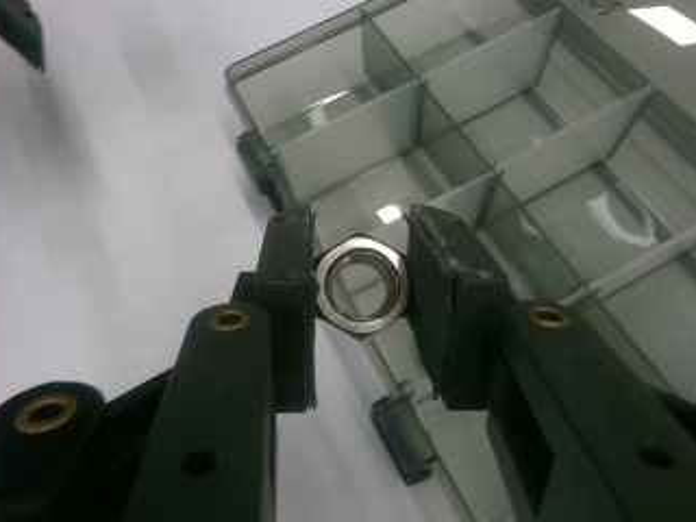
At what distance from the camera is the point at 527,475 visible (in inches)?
2.64

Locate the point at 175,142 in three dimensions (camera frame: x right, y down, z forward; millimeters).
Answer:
(-87, -59, 233)

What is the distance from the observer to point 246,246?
20.5cm

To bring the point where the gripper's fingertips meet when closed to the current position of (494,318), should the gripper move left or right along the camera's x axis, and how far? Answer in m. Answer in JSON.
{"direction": "right", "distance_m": 0.020}

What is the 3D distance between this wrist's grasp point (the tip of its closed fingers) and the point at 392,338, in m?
0.076

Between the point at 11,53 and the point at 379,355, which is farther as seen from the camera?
the point at 11,53

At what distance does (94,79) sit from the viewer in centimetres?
25.6

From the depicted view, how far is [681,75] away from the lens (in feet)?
0.711

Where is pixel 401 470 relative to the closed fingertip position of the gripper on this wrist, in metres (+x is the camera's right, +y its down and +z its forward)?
(0.014, 0.063, 0.045)

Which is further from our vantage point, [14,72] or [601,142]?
[14,72]

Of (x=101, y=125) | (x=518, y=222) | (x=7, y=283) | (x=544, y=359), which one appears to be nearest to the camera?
(x=544, y=359)

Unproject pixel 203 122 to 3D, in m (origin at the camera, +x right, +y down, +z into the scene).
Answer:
(-0.073, -0.070, 0.236)

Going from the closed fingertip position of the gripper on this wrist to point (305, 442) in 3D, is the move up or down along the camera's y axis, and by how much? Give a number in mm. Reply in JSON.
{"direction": "down", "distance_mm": 59}

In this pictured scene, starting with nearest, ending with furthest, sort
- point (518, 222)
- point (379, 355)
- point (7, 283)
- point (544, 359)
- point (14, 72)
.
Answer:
1. point (544, 359)
2. point (379, 355)
3. point (518, 222)
4. point (7, 283)
5. point (14, 72)

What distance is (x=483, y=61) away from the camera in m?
0.189

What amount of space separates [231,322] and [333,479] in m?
0.115

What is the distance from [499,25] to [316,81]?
101 mm

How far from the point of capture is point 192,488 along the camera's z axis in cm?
4.5

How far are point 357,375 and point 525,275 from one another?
0.073 meters

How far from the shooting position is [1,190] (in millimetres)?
231

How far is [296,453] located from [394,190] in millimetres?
114

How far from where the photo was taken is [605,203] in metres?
0.195

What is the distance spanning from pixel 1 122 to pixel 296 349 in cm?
26.7

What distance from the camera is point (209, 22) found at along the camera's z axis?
265 mm

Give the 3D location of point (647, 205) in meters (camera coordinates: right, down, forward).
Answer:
(0.119, -0.022, 0.193)

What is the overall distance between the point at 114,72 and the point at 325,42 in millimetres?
134

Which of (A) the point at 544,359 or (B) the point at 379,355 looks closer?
(A) the point at 544,359
